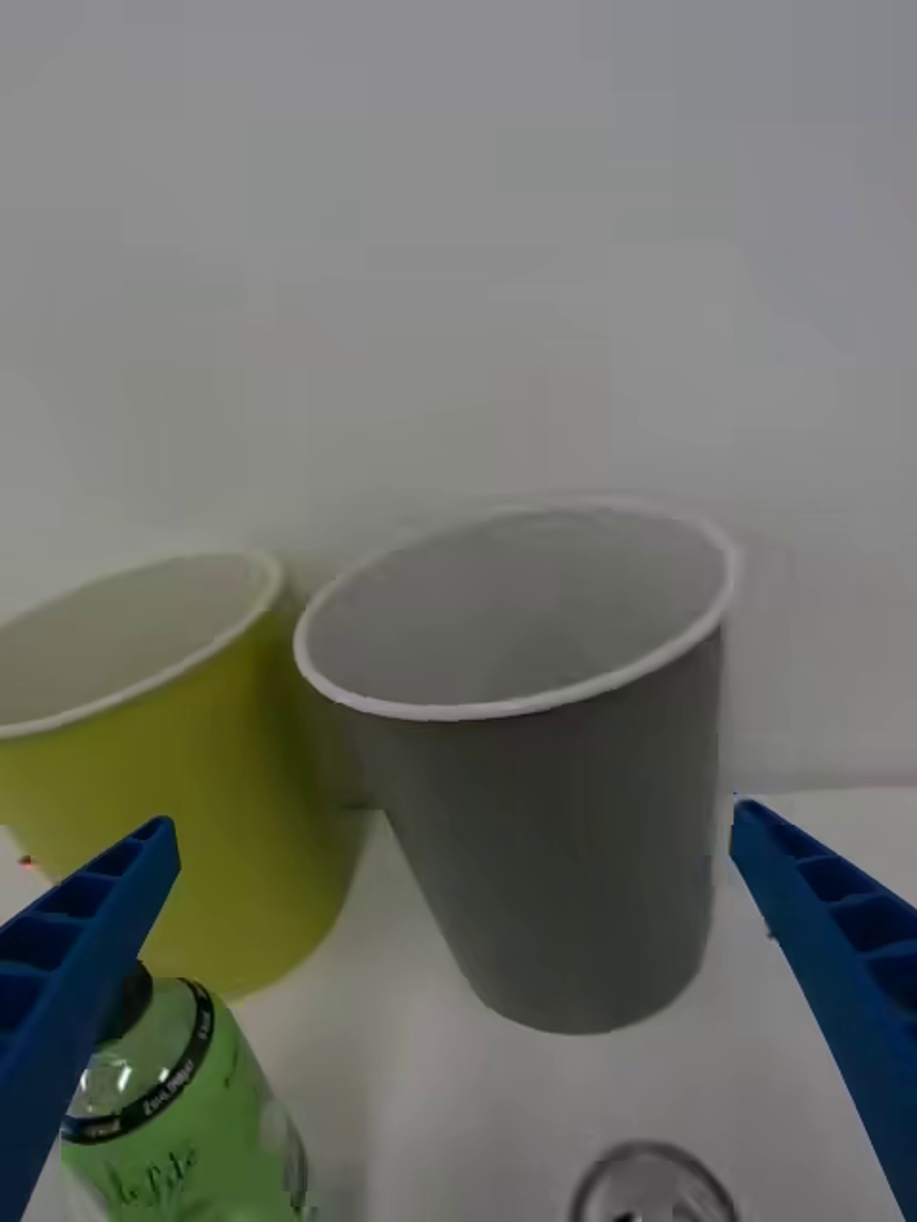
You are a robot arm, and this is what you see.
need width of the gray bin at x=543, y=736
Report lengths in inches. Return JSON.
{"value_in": 6.6}

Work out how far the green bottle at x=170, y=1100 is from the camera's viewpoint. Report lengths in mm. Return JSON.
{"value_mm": 234}

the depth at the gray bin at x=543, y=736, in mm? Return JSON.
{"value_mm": 277}

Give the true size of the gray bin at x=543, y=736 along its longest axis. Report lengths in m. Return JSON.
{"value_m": 0.278}

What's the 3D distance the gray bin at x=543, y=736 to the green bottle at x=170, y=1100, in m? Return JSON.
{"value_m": 0.169}

